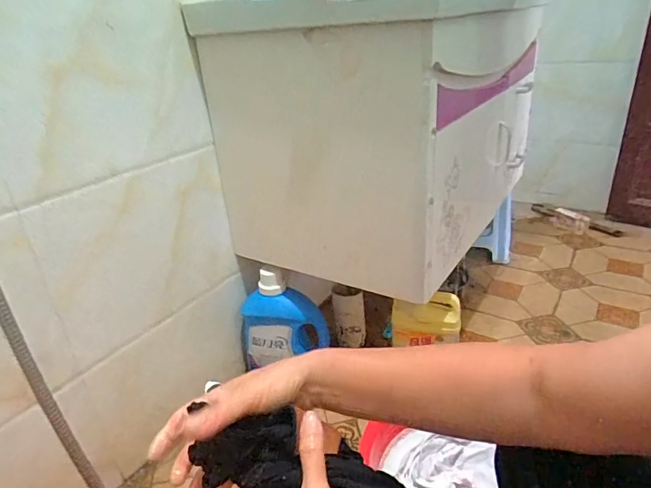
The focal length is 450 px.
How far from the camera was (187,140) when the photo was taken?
2.714 feet

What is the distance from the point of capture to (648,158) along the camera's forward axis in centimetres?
156.2

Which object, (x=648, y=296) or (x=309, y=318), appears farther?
(x=648, y=296)

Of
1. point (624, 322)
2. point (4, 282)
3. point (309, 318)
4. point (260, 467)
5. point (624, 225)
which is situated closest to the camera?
point (260, 467)

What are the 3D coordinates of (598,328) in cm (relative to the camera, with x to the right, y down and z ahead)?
(70.3, 21.8, 117.2)

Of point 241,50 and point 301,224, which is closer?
point 241,50

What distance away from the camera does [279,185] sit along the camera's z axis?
0.93 metres

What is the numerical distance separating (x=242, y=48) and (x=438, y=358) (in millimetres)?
608

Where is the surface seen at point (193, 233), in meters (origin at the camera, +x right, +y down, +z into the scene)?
(-0.263, -0.022, 0.898)

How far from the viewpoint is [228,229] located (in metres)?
0.97

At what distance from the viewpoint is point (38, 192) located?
0.63 meters

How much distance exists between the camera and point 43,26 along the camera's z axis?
603 millimetres

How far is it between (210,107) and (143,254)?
1.006 ft

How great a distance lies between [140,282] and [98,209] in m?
0.17

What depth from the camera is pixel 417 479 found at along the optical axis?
0.76 m

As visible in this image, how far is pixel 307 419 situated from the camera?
1.228ft

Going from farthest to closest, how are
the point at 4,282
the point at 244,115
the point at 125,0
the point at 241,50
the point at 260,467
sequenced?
the point at 244,115
the point at 241,50
the point at 125,0
the point at 4,282
the point at 260,467

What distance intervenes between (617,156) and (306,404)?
5.867 ft

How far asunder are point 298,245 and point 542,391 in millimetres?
575

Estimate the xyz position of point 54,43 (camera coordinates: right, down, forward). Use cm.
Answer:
(-37.5, -27.7, 62.1)

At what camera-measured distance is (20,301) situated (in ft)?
2.09

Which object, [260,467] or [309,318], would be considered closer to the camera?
[260,467]

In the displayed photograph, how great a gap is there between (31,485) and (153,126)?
0.61 meters
